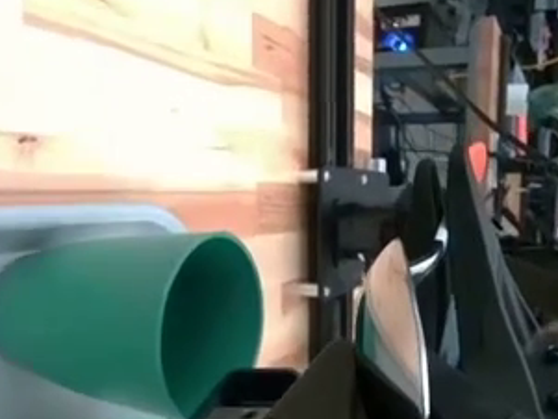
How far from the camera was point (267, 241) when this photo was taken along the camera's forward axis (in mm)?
515

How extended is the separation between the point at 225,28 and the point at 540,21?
354.6cm

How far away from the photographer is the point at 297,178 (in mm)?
563

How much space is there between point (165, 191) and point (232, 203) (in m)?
0.08

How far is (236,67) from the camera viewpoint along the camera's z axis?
46.7 cm

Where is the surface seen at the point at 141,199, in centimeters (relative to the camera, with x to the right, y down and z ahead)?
(-8.2, -0.5, 36.9)

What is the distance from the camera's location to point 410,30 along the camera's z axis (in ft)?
8.58

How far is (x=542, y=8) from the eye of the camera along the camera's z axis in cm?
350.2

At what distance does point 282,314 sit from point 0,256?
30.3 cm

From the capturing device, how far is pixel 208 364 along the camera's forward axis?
0.28 meters

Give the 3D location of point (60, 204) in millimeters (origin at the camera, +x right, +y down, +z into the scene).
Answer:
(-110, -2, 312)

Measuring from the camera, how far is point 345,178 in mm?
605

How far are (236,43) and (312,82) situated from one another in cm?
13.9

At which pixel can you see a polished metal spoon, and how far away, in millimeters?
[390, 360], 85 millimeters

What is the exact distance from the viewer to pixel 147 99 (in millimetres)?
375

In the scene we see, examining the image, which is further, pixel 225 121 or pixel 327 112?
pixel 327 112

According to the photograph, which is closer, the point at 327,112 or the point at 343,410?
the point at 343,410

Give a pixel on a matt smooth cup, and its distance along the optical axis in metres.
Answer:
[130,317], 0.230 metres

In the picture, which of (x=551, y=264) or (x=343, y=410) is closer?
(x=343, y=410)
